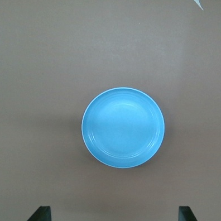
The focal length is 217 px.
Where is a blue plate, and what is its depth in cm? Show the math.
Pixel: (122, 128)
Edges: (82, 132), (164, 122)
Span in pixels = sqrt((164 - 82)^2 + (132 - 122)^2) = 83 px
Physical span ≈ 19.7 cm
Distance from the camera = focal length * physical span / span in pixels = 217 * 19.7 / 83 = 51.5 cm
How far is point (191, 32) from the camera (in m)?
0.500
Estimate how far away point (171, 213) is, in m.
0.597
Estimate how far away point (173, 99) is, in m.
0.531
